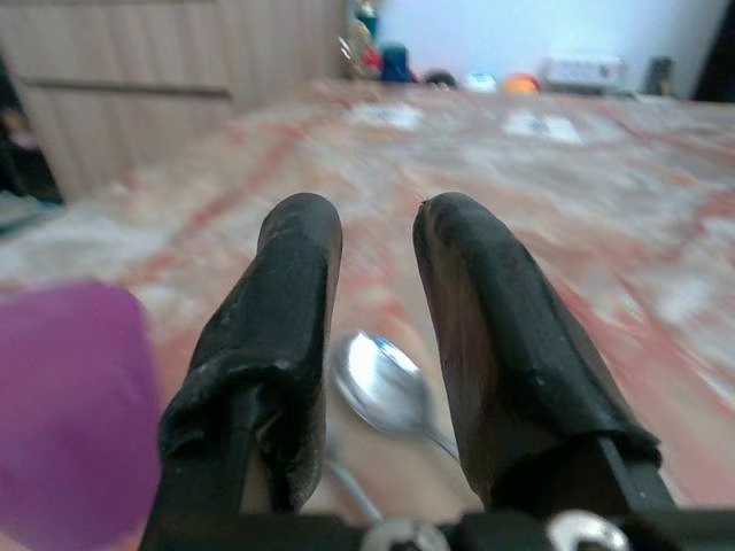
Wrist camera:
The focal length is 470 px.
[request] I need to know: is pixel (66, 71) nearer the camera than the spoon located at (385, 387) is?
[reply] no
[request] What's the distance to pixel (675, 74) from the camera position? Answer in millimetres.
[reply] 1159 mm from the camera.
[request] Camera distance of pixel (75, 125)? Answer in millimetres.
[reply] Estimated at 1060 mm.
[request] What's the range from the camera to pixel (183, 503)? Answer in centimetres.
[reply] The depth is 6.2 cm.
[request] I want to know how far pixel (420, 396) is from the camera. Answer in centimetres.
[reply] Roughly 22.3 cm from the viewpoint.
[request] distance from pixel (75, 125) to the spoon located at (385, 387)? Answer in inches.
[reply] roughly 45.3 in
